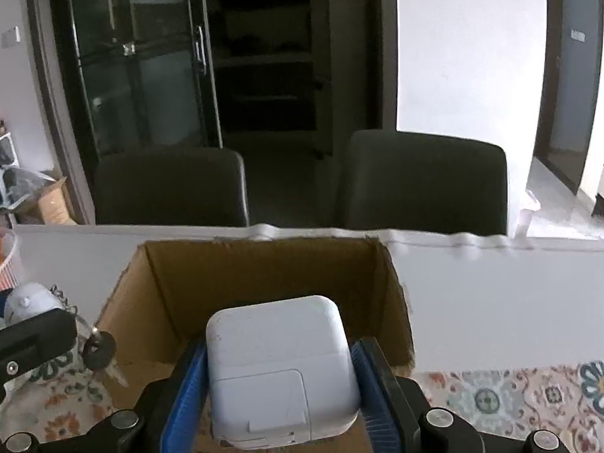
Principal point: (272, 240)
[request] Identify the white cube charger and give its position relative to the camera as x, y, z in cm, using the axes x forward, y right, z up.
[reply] (10.6, 0.0, -3.2)
